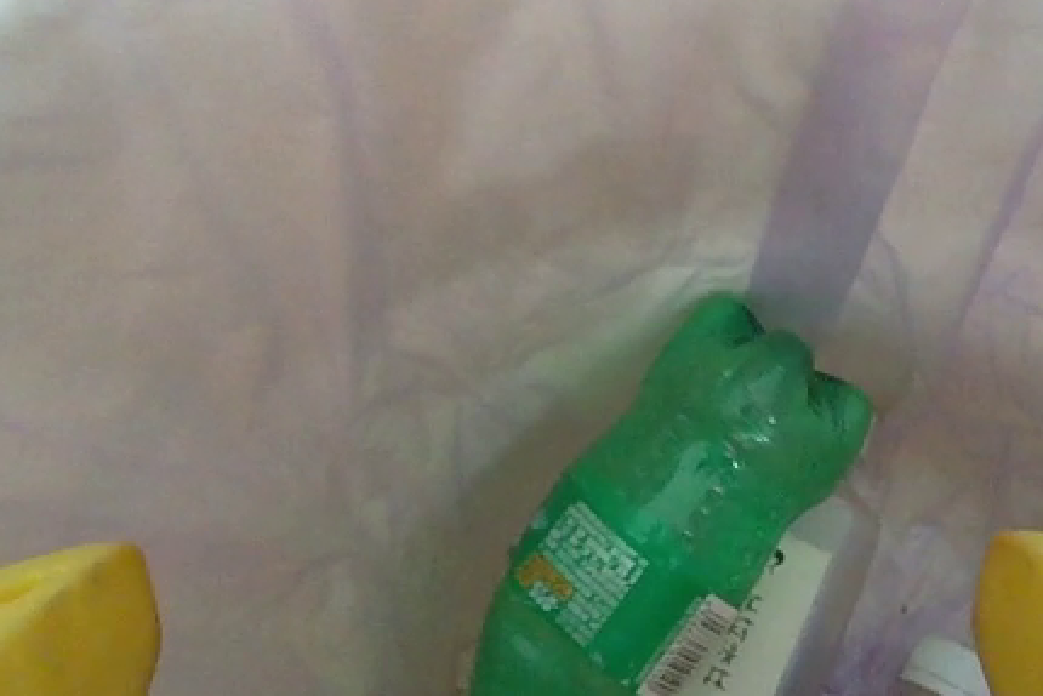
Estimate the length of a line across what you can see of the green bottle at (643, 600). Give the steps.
Actual span ~ 5.7 cm
Edges: (533, 517), (707, 649)
Span in pixels = sqrt((707 - 533)**2 + (649 - 517)**2) = 218 px
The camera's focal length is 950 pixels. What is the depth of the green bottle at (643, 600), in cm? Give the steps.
Distance from the camera = focal length * actual span / span in pixels = 950 * 5.7 / 218 = 24.8 cm
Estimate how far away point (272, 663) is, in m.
0.20
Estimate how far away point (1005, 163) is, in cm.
18.5
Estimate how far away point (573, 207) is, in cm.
20.3
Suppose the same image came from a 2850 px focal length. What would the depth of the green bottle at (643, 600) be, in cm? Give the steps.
Distance from the camera = focal length * actual span / span in pixels = 2850 * 5.7 / 218 = 74.5 cm
